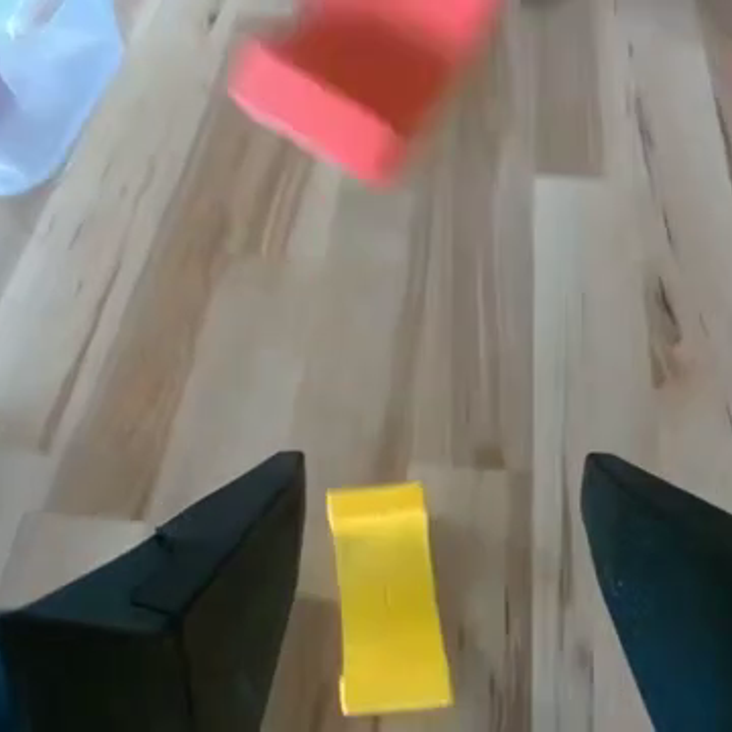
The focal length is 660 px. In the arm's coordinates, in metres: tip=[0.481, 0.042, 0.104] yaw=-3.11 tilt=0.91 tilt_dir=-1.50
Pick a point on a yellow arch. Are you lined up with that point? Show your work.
Yellow arch: at (389, 596)
Going straight down, the gripper lands at: (449, 626)
Error right in the picture ≈ -0.019 m
Error up in the picture ≈ 0.007 m
Picture right, in the arm's axes = (cos(yaw), sin(yaw)) = (cos(-3.11), sin(-3.11)) = (-1.000, -0.032)
Picture up, in the arm's axes = (-sin(yaw), cos(yaw)) = (0.032, -1.000)
Move = error right * picture right + error up * picture up = -0.019 * (-1.000, -0.032) + 0.007 * (0.032, -1.000) = (0.019, -0.006) m
Goal = tip + move = (0.481, 0.042) + (0.019, -0.006) = (0.500, 0.036) m
Length of the move = sqrt(0.019^2 + (-0.006)^2) = 0.01992 m
Lined up (within 0.02 m)? 0.01992 < 0.02, so yes
